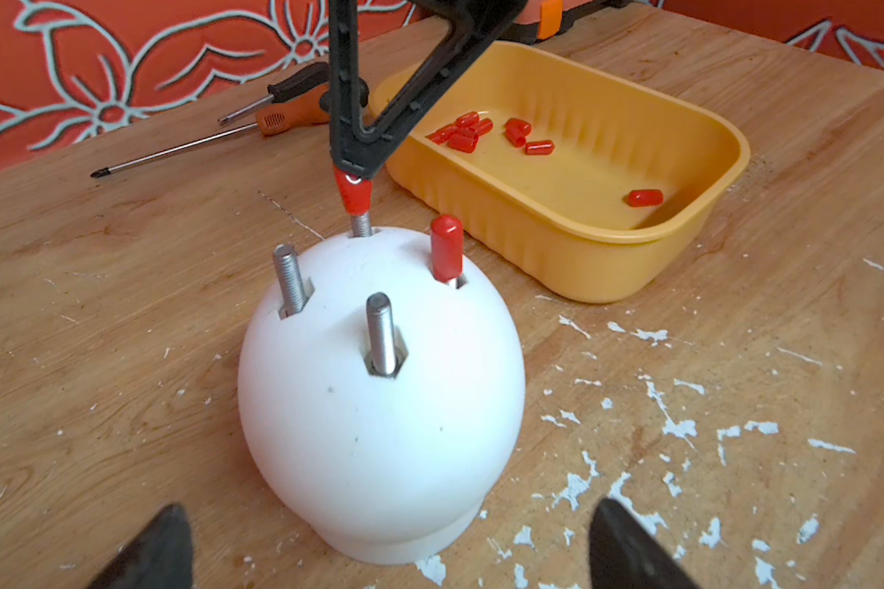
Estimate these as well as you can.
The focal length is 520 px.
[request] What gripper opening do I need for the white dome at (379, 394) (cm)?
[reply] 11.1 cm or so.
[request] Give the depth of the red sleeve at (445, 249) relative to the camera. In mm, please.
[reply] Approximately 190 mm.
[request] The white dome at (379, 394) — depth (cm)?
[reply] The white dome at (379, 394) sits about 17.3 cm away.
